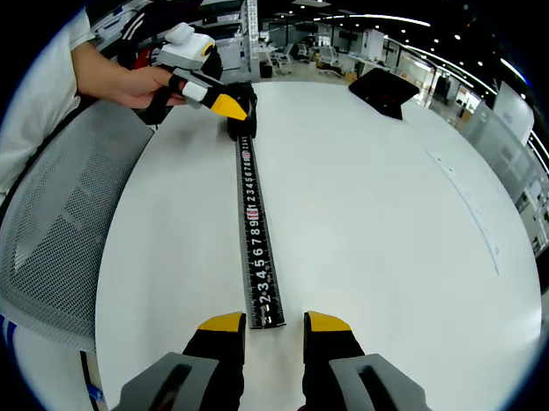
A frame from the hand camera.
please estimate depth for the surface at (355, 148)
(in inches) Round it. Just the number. 10
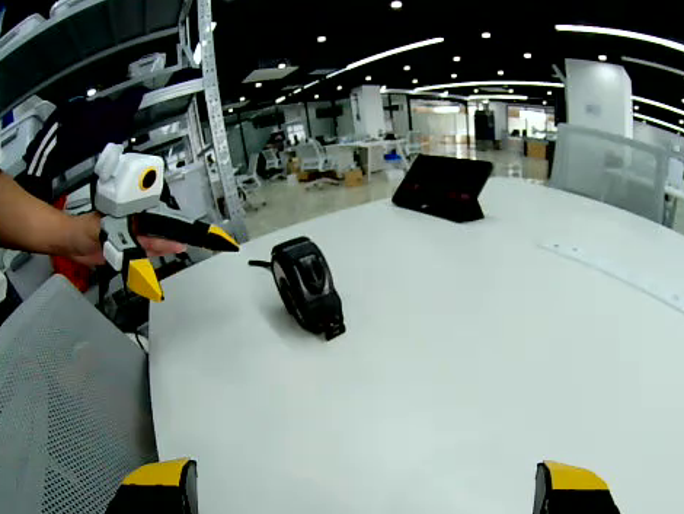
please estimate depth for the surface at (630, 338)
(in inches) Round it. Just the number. 8
